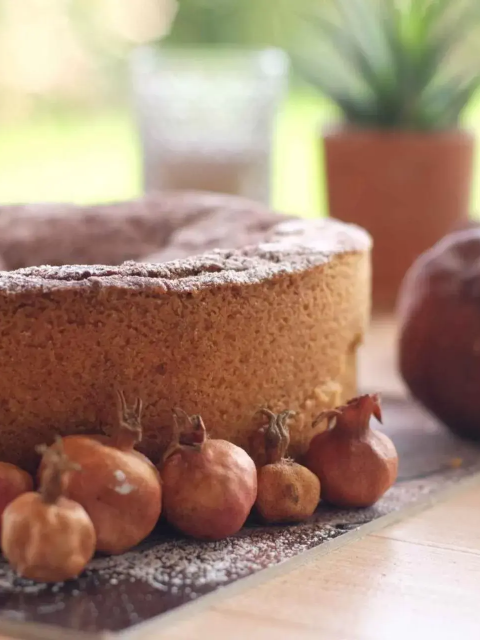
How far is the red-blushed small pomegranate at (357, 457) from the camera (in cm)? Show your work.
Opposite edges: (360, 395), (360, 508)
Actual size: about 4.0 cm
Size in the image = 508 - 395 = 113 px
Focal length: about 2360 px
Depth = focal length * actual size / size in the image = 2360 * 4.0 / 113 = 83.5 cm
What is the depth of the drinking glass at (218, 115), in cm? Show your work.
Opposite edges: (130, 84), (285, 84)
Actual size: about 7.7 cm
Size in the image = 285 - 130 = 155 px
Depth = focal length * actual size / size in the image = 2360 * 7.7 / 155 = 117.2 cm
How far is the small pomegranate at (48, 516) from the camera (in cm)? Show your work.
Opposite edges: (54, 438), (53, 582)
Actual size: about 4.6 cm
Size in the image = sqrt((54 - 53)^2 + (582 - 438)^2) = 144 px
Depth = focal length * actual size / size in the image = 2360 * 4.6 / 144 = 75.4 cm
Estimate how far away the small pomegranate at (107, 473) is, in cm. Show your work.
Opposite edges: (118, 392), (151, 531)
Actual size: about 4.7 cm
Size in the image = sqrt((151 - 118)^2 + (531 - 392)^2) = 143 px
Depth = focal length * actual size / size in the image = 2360 * 4.7 / 143 = 77.6 cm
